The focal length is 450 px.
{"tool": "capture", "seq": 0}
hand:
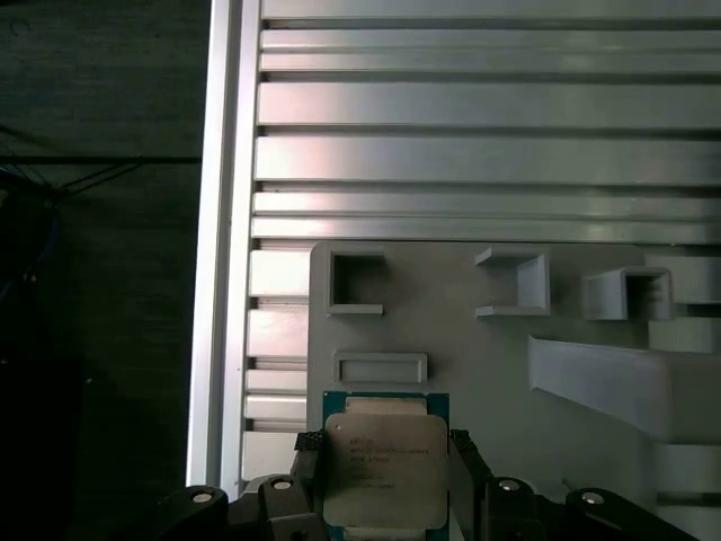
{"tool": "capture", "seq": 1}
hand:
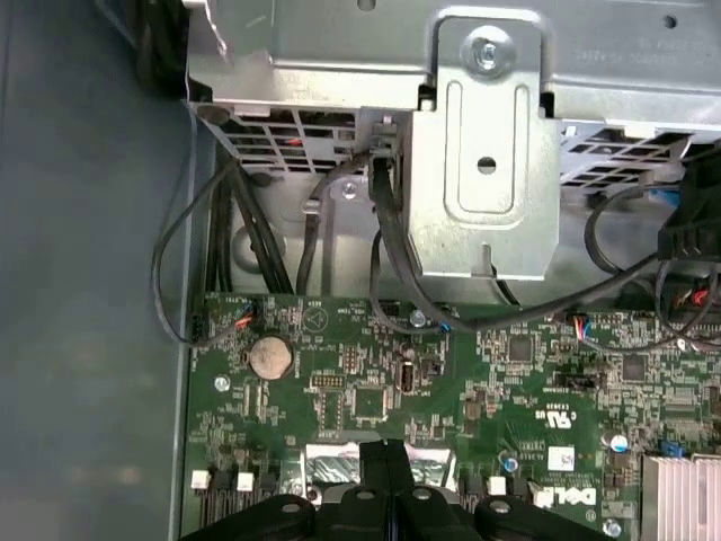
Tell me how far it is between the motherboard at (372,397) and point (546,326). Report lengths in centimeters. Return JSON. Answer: {"estimate_cm": 9.3}
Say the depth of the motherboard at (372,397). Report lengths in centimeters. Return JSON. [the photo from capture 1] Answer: {"estimate_cm": 21.9}
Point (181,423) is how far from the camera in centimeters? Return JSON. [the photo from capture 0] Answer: {"estimate_cm": 111.0}
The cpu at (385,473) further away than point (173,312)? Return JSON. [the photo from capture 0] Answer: {"estimate": false}
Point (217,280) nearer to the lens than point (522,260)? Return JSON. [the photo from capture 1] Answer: {"estimate": false}
